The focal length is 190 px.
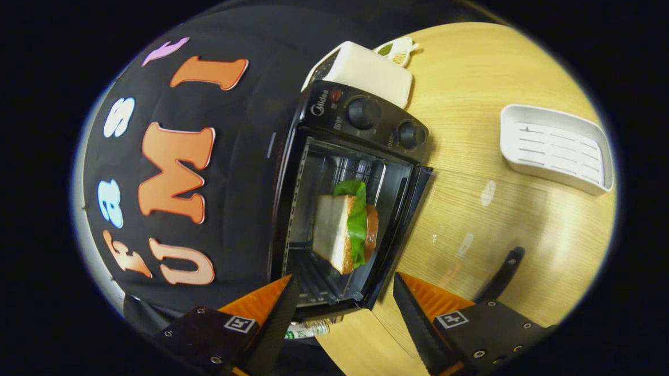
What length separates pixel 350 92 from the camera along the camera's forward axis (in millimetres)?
149

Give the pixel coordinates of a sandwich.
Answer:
[345,228]

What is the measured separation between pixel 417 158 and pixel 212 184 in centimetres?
59.0

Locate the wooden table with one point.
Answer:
(485,79)

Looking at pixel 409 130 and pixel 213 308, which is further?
pixel 213 308

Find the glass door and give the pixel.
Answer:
[479, 228]

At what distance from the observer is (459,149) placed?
202mm

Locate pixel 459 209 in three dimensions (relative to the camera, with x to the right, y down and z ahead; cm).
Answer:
(15.3, 2.8, 19.2)

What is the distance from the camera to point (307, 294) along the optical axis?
209 mm

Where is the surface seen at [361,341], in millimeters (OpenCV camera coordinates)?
(55, 377, 267)

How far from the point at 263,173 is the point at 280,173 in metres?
0.482

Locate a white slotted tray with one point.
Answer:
[554, 148]

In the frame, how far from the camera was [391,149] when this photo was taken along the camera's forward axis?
0.184m

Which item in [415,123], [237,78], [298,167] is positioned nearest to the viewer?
[298,167]

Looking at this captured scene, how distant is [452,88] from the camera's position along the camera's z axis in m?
0.206

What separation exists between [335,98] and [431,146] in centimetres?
16.9

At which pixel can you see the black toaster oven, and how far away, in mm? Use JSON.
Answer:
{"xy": [365, 122], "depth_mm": 155}

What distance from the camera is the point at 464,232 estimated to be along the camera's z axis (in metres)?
0.179

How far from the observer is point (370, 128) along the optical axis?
6.49 inches

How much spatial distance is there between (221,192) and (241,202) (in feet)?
0.268

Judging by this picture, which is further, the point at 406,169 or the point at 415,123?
the point at 406,169

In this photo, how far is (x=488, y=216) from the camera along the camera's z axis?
0.157m
